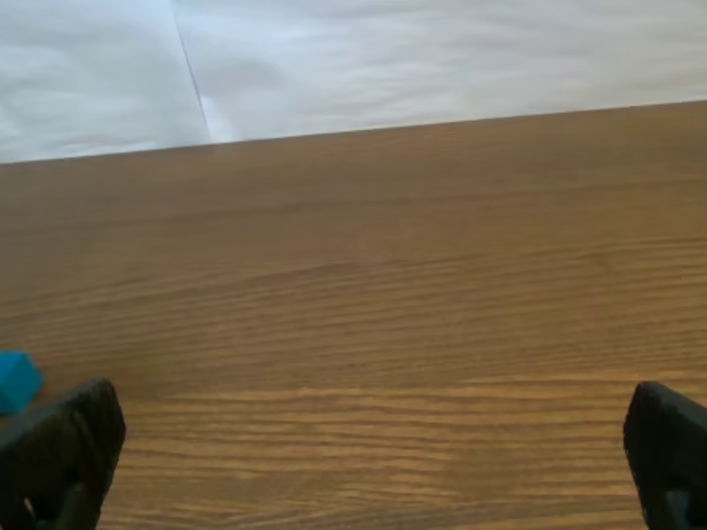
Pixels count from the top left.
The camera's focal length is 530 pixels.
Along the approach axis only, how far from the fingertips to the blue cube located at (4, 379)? Looking down the gripper's axis, the fingertips are behind the blue cube located at (4, 379) by 6.3 inches.
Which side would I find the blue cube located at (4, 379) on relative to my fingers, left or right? Relative to the gripper, the blue cube located at (4, 379) is on the left.
